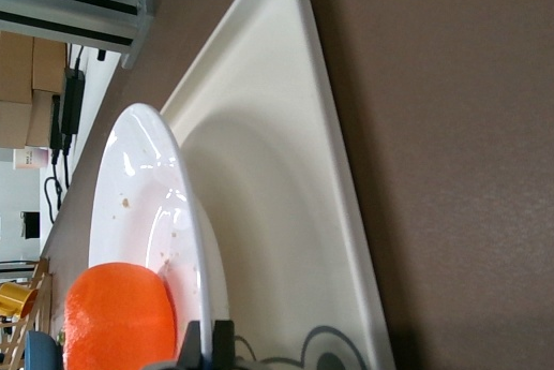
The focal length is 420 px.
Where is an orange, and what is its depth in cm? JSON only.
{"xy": [118, 307], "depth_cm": 21.5}
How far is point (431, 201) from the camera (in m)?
0.124
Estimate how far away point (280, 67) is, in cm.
18.8
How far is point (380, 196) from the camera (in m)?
0.141
